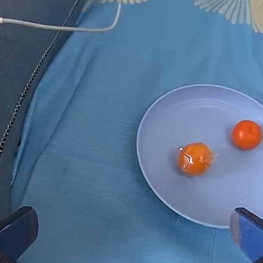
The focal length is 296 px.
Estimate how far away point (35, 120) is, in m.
0.372
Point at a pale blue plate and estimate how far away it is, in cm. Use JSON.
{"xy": [223, 203], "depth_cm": 31.6}
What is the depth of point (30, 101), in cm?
37.3
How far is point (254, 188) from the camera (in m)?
0.324
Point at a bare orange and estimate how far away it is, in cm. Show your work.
Position in the image: (246, 134)
Endpoints: (247, 119), (247, 150)
Span in the image = 150 - 119 = 31 px
Actual span: about 3.8 cm
Depth = focal length * actual span / span in the image = 296 * 3.8 / 31 = 36.3 cm
